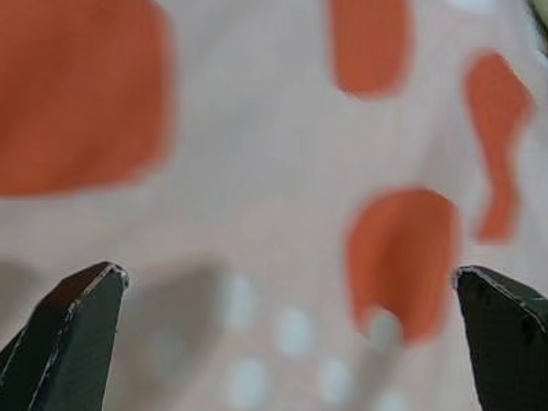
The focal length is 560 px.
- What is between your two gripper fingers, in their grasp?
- Nothing is held between them
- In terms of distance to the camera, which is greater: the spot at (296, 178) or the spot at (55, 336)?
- The spot at (296, 178).
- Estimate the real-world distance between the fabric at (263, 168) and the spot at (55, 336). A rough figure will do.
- Around 90 mm.
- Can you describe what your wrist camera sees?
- Two dark gripper fingers reach in from the lower left and right over a pale, fabric-like surface printed with orange shapes and light dots.
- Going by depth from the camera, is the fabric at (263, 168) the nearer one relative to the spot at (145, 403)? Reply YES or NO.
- NO.
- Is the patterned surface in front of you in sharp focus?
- No, the patterned surface looks blurry.
